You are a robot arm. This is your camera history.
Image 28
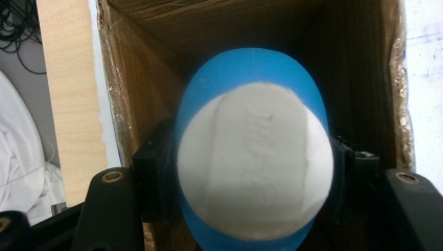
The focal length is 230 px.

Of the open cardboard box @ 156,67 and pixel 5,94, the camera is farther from pixel 5,94.
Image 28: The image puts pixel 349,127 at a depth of 0.09 m.
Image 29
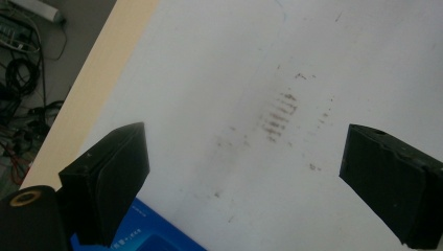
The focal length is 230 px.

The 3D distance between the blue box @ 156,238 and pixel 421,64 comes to 0.42 m.
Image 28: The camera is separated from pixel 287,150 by 0.07 m.
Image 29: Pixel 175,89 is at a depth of 0.36 m.
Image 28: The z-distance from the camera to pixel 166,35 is 0.13 m.
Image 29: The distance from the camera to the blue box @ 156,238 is 0.31 m.
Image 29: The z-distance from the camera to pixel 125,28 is 0.41 m.
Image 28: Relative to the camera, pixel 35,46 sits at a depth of 1.04 m.
